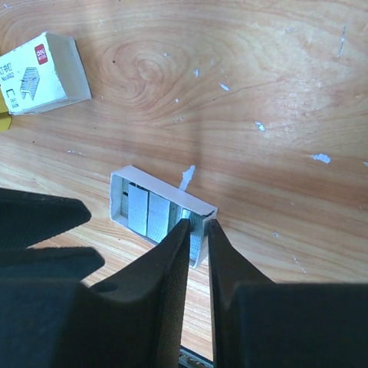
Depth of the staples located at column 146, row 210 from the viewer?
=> About 16.2 centimetres
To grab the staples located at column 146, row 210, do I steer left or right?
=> Left
